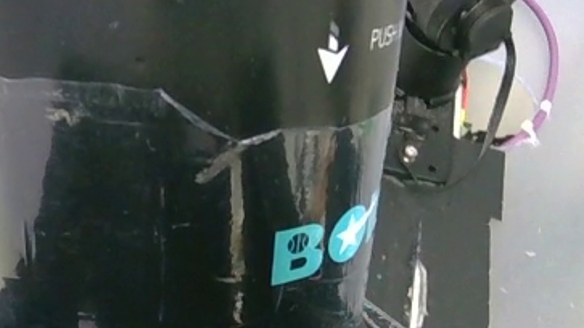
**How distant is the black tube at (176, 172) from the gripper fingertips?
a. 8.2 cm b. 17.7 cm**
a

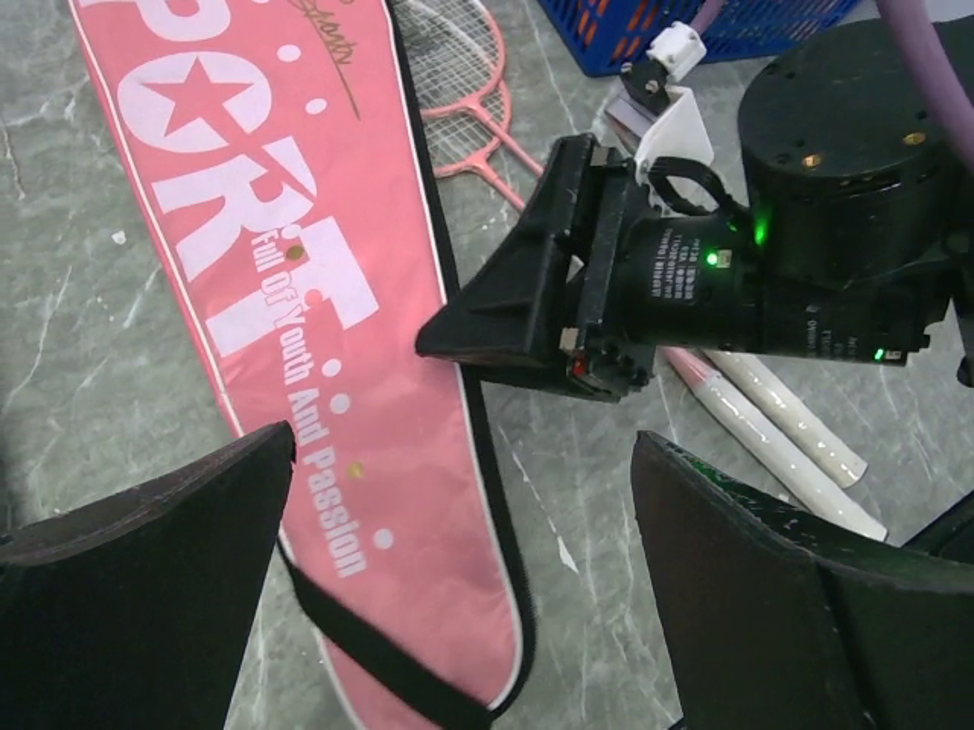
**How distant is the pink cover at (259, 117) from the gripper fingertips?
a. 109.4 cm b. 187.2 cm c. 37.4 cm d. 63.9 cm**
c

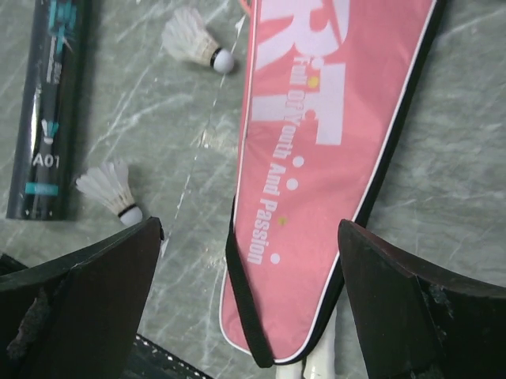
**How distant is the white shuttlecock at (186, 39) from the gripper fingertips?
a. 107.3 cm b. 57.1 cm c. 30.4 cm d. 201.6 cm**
c

